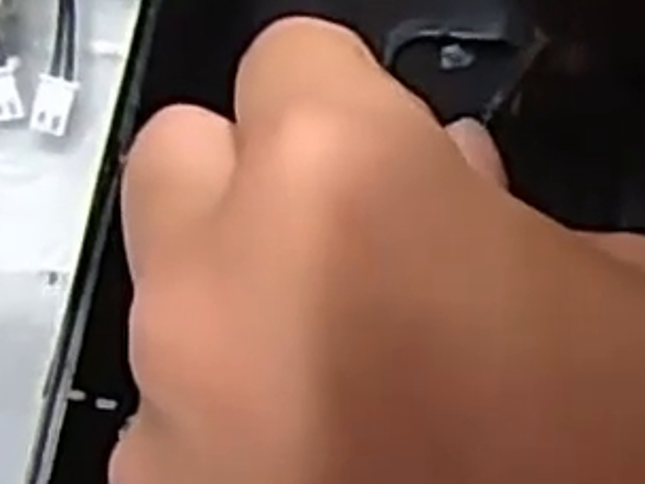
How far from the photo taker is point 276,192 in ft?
0.485

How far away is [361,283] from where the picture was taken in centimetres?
14.3

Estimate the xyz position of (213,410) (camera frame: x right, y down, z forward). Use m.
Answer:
(-0.012, 0.018, 0.148)

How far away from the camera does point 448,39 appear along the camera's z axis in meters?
0.238

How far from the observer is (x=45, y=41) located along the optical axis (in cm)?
25.1

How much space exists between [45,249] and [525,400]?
4.63 inches

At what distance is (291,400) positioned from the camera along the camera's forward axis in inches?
5.64

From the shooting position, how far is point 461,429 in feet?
0.451

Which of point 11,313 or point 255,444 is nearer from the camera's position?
point 255,444

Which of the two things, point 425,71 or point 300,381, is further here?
point 425,71

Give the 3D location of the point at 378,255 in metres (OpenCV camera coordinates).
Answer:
(0.006, 0.001, 0.144)

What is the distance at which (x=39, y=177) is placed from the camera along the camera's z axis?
0.237m

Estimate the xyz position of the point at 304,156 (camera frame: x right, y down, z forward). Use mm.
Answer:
(-2, -9, 148)

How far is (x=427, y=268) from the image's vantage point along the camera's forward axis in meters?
0.144

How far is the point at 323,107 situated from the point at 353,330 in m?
0.026

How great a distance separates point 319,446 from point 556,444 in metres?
0.024

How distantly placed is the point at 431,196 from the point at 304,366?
23 millimetres

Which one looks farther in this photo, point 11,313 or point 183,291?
point 11,313

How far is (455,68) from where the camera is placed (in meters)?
0.237
